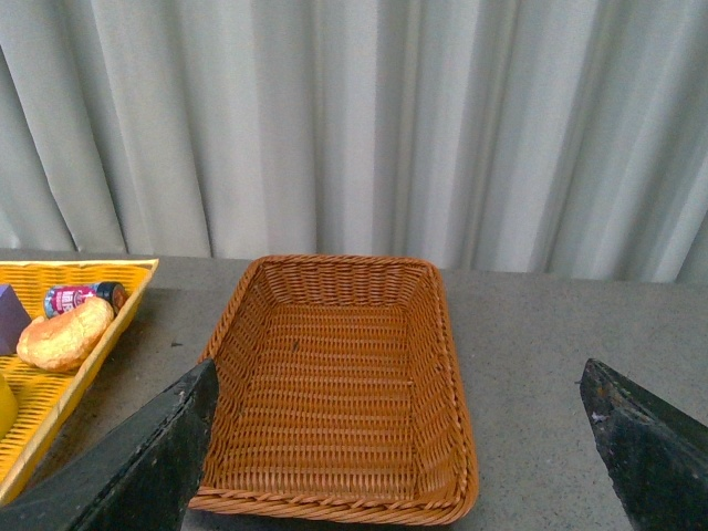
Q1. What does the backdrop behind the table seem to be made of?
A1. It seems to be made of fabric, hanging in folds like a curtain.

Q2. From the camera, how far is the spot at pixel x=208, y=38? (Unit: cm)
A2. The z-distance from the camera to the spot at pixel x=208, y=38 is 56.5 centimetres.

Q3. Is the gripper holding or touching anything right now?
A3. No, the gripper is open and there is nothing between its fingers.

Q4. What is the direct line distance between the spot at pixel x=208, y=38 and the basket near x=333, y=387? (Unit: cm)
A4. In the real scene, the spot at pixel x=208, y=38 and the basket near x=333, y=387 are separated by 46.7 centimetres, point to point.

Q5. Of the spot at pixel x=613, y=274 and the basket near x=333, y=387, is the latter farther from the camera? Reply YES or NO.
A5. NO

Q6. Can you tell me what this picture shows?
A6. An empty brown woven basket sits on a grey surface in front of pale curtains, with a yellow container holding a few items to its left and dark gripper fingers at the lower edges.

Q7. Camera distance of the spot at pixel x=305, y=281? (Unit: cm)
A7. The depth of the spot at pixel x=305, y=281 is 58.9 centimetres.

